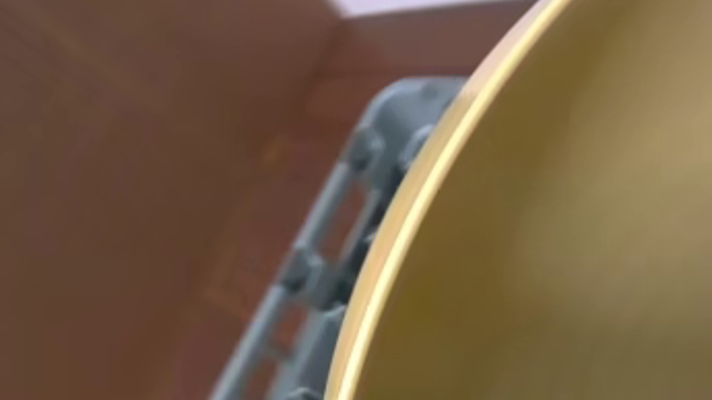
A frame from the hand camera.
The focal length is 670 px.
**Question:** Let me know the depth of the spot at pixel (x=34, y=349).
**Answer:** 52.6 centimeters

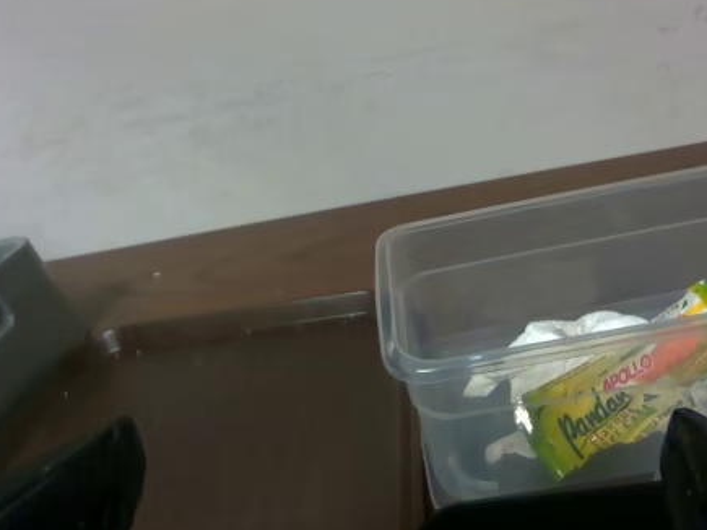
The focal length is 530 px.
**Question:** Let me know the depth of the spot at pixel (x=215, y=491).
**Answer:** 31.0 centimeters

